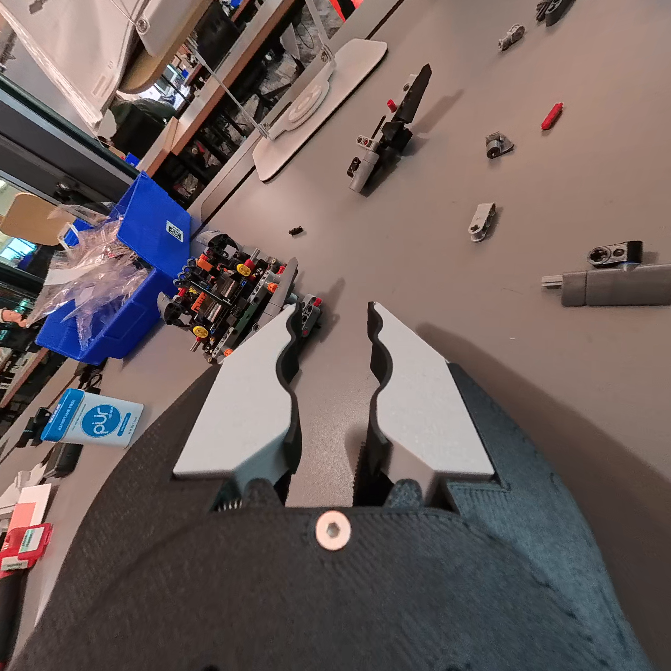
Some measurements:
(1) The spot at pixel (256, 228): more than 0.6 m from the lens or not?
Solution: No.
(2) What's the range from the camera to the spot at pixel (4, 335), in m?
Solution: About 4.090 m.
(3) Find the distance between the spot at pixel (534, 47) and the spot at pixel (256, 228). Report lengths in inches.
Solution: About 11.8 in.
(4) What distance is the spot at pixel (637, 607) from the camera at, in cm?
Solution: About 8.2 cm.
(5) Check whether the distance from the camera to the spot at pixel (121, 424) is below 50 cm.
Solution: Yes.
